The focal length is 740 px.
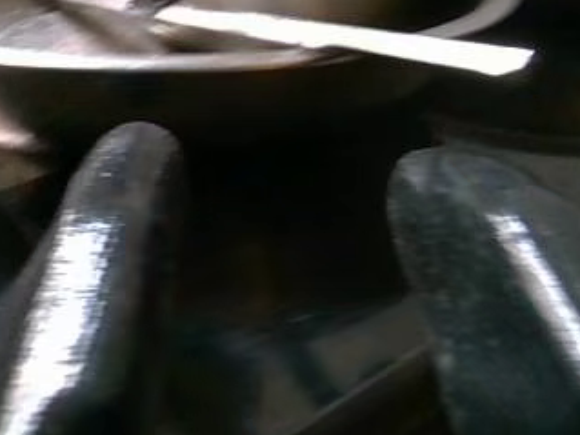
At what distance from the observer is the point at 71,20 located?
222 millimetres

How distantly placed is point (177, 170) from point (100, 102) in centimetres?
4.7

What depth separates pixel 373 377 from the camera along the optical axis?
0.368ft

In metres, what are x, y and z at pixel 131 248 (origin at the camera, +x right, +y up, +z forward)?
(-0.015, -0.003, 0.070)

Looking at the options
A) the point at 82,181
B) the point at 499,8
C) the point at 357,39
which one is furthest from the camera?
the point at 499,8

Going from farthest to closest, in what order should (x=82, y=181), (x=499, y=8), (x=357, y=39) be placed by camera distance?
(x=499, y=8), (x=357, y=39), (x=82, y=181)

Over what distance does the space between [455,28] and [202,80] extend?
0.06 meters

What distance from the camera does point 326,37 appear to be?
134 millimetres

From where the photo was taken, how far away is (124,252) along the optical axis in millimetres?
69

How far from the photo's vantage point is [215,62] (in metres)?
0.13

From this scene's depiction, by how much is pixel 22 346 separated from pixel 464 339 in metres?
0.04

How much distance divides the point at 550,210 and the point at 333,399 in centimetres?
4.4

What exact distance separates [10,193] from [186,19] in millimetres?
72

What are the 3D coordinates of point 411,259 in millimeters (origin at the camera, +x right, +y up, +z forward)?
(15, -5, 95)

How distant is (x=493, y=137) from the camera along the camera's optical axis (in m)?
0.20

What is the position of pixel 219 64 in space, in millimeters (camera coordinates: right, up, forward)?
(-13, 27, 129)

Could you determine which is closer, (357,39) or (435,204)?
(435,204)

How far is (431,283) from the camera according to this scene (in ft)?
0.29

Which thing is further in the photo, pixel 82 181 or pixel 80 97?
pixel 80 97

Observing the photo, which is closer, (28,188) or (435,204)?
(435,204)

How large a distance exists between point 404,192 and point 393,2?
0.12 m

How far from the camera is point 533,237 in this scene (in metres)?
0.07

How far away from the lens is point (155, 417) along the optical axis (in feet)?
0.22
